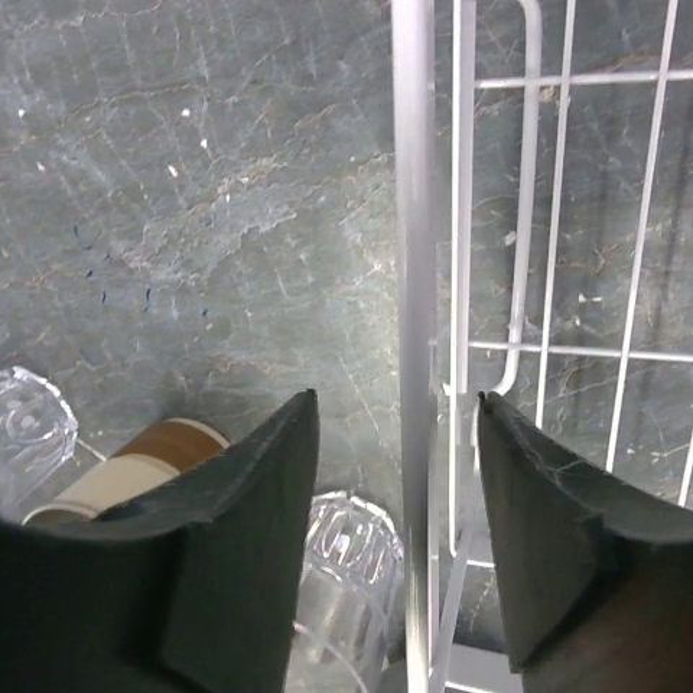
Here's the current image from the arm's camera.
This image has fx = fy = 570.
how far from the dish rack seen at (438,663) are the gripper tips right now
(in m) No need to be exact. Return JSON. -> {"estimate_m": 0.09}
